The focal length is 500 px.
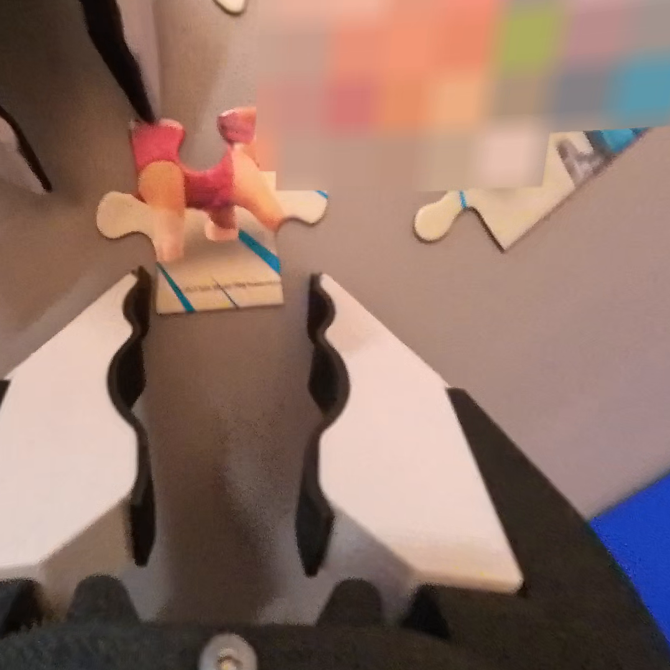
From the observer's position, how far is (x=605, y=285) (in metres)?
0.18

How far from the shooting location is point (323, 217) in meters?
0.15

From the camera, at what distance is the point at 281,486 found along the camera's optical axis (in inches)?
6.71

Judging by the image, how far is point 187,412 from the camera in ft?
0.52

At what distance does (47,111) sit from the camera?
0.422 ft

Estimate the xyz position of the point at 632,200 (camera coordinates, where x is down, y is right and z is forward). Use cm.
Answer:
(-4.1, 8.5, 17.2)

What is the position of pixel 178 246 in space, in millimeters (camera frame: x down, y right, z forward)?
(-27, -49, 146)

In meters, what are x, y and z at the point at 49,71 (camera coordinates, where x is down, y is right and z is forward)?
(-0.075, -0.082, 0.127)

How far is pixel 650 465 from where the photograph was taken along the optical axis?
19.5 cm

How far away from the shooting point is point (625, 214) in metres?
0.17

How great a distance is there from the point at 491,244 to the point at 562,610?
11.8cm

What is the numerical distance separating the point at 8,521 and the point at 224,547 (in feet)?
0.40

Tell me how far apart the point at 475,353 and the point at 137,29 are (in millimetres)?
134

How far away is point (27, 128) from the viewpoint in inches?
5.06

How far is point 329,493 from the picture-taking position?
2.92 inches
